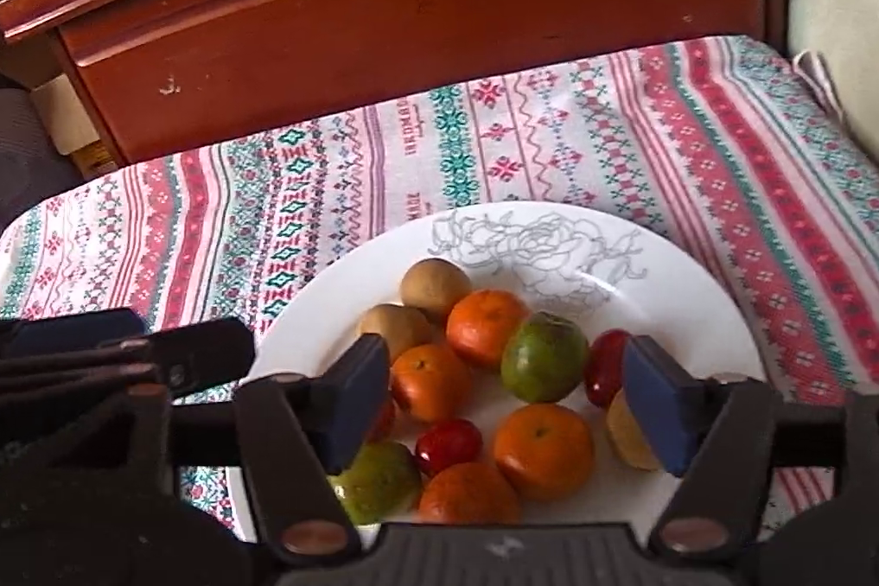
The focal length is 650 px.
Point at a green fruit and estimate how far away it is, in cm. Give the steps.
Location: (548, 350)
Endpoints: (505, 347), (583, 372)
Apparent size = sqrt((583 - 505)^2 + (372 - 347)^2) = 82 px
Physical size ≈ 2.9 cm
Depth = focal length * physical size / apparent size = 650 * 2.9 / 82 = 23.0 cm
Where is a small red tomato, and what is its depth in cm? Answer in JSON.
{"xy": [448, 444], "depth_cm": 20.8}
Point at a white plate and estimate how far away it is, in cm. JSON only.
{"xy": [596, 269], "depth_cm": 27.2}
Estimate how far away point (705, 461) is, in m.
0.071
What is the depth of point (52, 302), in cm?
33.3
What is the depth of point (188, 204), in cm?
36.9
